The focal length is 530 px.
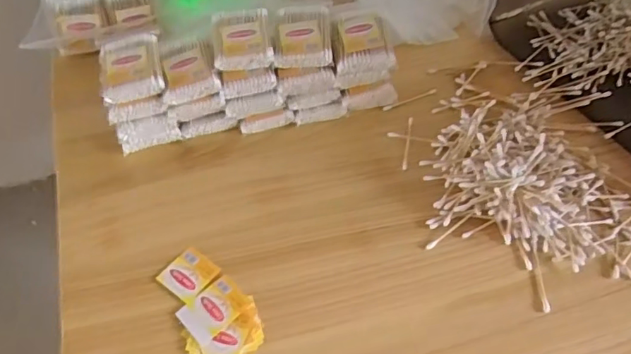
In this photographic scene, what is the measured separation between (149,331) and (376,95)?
32.6 centimetres

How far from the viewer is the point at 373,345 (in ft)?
1.438

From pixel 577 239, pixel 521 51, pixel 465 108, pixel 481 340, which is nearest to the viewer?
pixel 481 340

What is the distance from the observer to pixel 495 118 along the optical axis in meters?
0.582

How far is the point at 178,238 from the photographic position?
49.0 cm

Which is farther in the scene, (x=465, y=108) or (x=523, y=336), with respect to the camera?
(x=465, y=108)

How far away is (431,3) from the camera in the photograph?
67.1 centimetres

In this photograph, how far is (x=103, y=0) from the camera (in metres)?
0.574

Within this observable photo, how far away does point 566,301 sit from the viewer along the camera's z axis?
0.472 metres

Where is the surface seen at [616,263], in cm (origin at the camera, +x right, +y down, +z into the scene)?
(28.3, 8.1, 49.8)

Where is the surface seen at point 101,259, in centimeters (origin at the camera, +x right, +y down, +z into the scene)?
(-18.9, 7.3, 47.0)

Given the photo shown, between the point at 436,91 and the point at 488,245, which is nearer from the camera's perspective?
the point at 488,245

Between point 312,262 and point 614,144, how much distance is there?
0.363 m

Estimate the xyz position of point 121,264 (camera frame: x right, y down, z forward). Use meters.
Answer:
(-0.172, 0.077, 0.470)

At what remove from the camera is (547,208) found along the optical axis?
0.491 meters

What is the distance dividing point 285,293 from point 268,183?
0.116 meters

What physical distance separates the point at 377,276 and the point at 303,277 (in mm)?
67

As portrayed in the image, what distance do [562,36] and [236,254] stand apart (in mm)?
477

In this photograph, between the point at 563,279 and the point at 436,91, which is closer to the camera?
the point at 563,279

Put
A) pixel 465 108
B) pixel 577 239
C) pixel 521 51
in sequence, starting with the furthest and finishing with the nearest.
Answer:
pixel 521 51
pixel 465 108
pixel 577 239

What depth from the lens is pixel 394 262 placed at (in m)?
0.486

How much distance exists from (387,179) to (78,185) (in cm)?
30.4

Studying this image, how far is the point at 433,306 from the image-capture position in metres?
0.466
